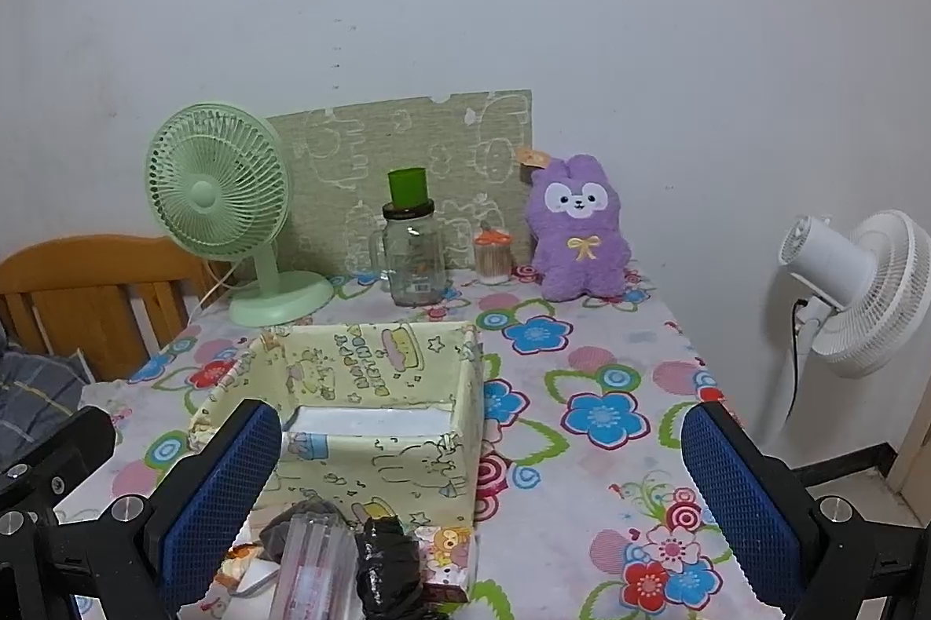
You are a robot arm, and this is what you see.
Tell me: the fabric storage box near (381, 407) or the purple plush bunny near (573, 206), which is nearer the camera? Going with the fabric storage box.
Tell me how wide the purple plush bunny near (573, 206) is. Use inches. Approximately 4.9 in.
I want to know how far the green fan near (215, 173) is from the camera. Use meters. 0.534 m, roughly.
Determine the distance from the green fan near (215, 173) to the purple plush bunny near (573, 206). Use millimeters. approx 483 mm
